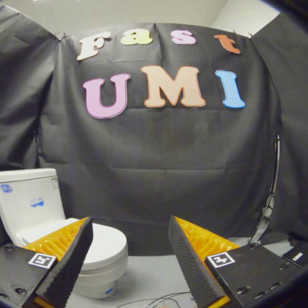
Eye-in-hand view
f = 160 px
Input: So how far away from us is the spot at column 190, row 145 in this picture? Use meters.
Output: around 0.803 m
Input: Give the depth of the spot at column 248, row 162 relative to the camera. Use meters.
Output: around 0.786 m
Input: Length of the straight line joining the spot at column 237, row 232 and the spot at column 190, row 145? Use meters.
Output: around 0.740 m
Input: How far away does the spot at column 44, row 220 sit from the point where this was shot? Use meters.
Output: around 0.556 m
